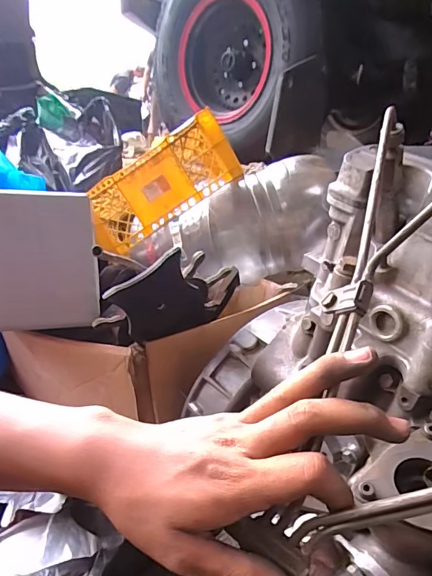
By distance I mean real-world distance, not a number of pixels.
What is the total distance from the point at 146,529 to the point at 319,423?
4.27 inches

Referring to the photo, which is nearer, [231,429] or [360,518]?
[360,518]

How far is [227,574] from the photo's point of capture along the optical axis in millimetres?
200

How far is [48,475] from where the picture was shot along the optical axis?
240mm

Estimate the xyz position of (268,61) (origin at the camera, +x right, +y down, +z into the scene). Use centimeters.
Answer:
(18.9, -80.2, 169.1)

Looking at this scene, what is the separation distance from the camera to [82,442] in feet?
0.791

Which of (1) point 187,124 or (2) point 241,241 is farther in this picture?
(2) point 241,241

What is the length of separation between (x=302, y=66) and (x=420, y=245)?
1268 millimetres

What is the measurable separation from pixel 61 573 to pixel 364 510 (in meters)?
0.480

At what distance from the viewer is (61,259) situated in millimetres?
648

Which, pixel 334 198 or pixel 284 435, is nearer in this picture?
pixel 284 435

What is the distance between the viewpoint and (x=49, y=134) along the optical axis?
124.3 centimetres

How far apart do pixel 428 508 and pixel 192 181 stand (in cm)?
73.9

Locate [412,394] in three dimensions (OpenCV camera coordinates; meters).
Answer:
(0.179, 0.100, 0.383)

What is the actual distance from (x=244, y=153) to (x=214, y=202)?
817 mm

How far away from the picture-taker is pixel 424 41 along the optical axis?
1.578m

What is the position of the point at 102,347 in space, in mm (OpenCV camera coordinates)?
(-177, 98, 656)

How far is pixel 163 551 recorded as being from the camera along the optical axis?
208 mm

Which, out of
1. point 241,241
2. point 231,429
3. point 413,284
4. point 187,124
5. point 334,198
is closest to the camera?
point 231,429

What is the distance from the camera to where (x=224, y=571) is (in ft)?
0.659

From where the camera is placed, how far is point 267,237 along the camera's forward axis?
1.155 m

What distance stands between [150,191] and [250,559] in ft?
2.374

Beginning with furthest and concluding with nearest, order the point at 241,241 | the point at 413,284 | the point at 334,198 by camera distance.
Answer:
the point at 241,241 → the point at 334,198 → the point at 413,284
